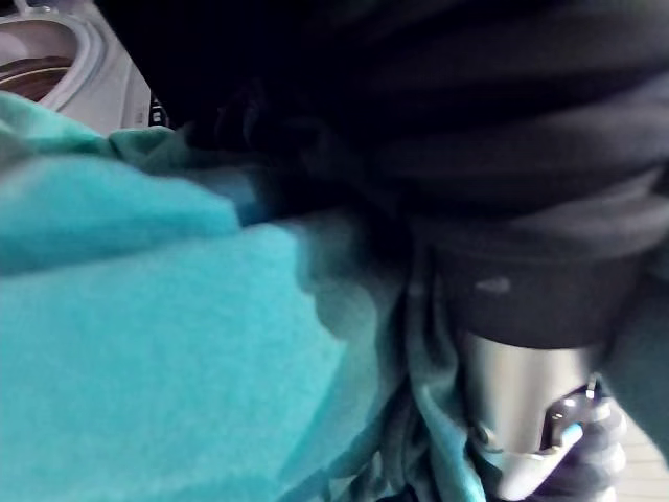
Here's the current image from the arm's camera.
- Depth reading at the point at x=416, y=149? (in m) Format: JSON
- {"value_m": 0.062}
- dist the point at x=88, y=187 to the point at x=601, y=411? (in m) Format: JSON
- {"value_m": 0.149}
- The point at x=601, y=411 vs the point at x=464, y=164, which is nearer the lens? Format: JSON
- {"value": "point at x=464, y=164"}
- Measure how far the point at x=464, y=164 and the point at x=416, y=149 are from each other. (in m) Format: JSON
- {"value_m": 0.011}
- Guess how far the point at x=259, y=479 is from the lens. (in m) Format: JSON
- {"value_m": 0.064}
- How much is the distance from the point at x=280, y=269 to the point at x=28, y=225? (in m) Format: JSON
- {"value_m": 0.045}
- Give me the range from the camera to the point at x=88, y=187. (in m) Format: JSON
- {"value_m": 0.059}
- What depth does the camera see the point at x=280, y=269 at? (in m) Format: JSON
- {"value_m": 0.064}
